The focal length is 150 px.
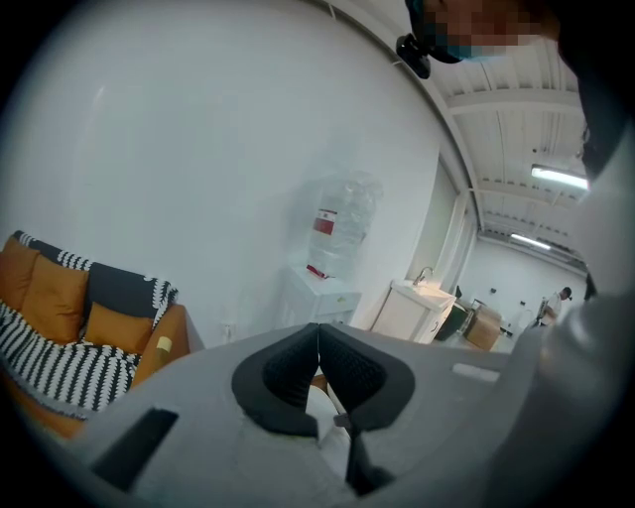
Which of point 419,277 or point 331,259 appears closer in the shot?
point 331,259

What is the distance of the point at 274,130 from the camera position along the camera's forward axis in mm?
580

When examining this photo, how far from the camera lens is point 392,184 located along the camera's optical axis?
101.6cm

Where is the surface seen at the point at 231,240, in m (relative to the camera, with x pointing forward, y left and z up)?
(0.642, 0.403, 0.050)

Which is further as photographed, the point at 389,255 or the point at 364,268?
the point at 389,255

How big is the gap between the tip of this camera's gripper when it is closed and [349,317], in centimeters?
72.0

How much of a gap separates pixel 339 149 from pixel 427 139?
120.7 centimetres

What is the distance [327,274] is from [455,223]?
3.239 meters

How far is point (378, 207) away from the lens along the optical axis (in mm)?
1008

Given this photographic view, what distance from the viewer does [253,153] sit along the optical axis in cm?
57.5

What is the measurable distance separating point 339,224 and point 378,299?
1.046 meters

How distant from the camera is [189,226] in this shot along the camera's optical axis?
53.6 centimetres

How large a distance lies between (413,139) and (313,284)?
1481 mm

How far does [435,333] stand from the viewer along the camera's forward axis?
1.332m

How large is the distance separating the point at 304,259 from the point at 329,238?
0.906 ft

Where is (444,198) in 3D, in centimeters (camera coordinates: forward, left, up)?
(194.0, -203.1, 84.8)

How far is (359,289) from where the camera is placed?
45.33 inches

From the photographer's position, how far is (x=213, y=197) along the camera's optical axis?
55.6cm

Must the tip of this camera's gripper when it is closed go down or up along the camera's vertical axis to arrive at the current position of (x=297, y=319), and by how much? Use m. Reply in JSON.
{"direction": "down", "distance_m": 0.269}

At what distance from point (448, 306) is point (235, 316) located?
79.61 inches

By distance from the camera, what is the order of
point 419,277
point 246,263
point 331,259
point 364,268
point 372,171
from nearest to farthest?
point 331,259, point 246,263, point 372,171, point 364,268, point 419,277

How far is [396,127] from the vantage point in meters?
0.895

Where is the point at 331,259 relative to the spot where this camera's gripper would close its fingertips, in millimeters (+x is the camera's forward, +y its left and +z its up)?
(531, -50, 18)

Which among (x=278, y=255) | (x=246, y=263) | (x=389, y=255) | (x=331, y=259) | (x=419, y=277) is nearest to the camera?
(x=331, y=259)

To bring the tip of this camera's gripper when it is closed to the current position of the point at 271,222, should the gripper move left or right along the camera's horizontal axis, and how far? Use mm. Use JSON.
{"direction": "left", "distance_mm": 236}

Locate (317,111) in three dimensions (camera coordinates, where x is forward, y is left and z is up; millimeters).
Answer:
(632, 2, 750)

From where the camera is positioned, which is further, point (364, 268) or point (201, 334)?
point (364, 268)
